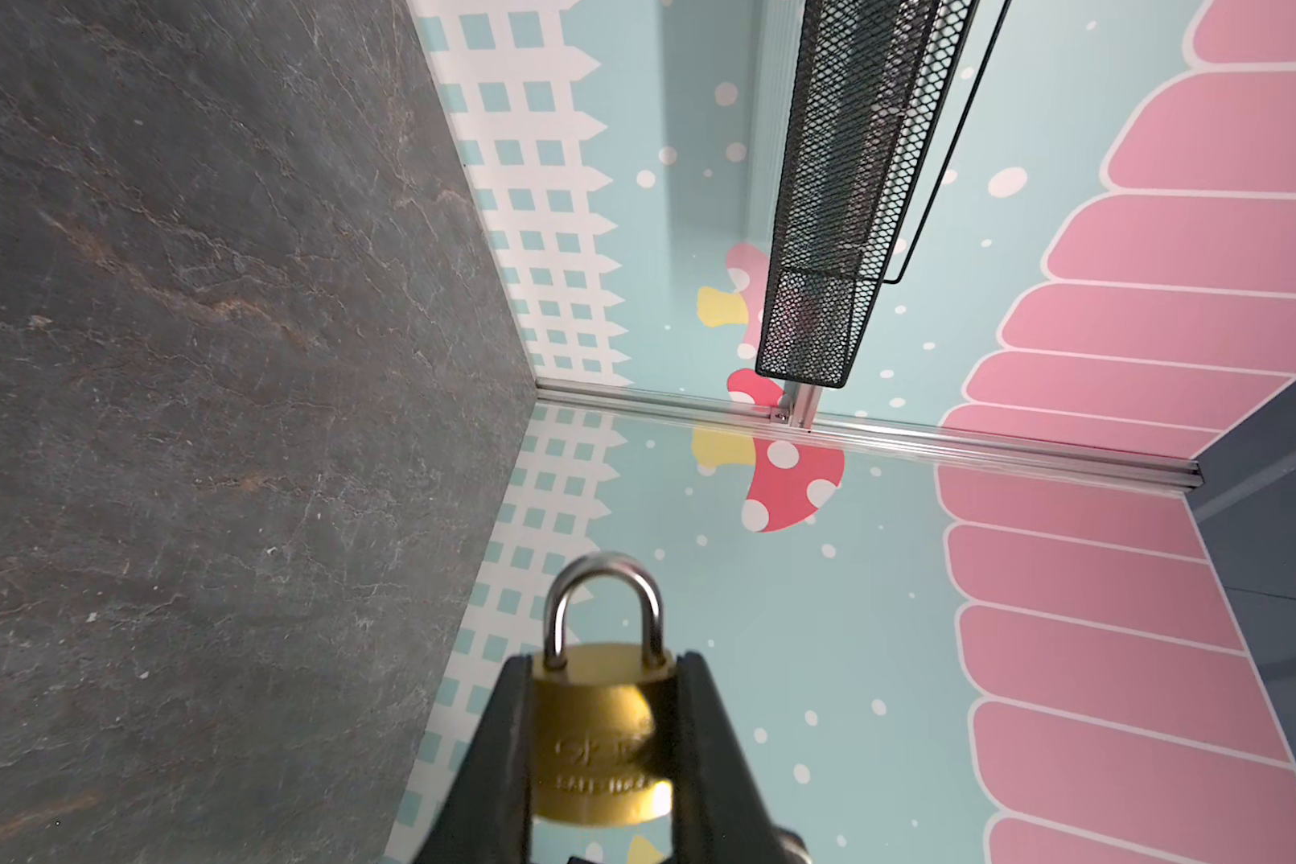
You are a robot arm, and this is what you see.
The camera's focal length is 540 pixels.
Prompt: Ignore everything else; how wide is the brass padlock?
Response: Just about 2.2 cm.

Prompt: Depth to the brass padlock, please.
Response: 8.1 cm from the camera.

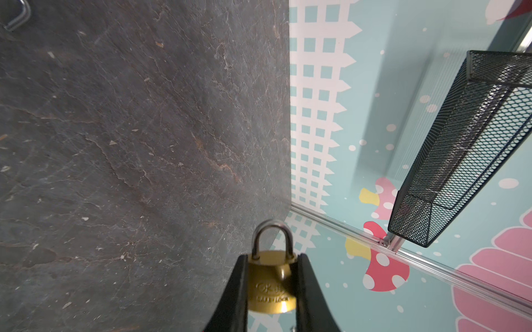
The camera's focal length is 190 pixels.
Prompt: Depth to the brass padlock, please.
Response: 7.6 cm from the camera.

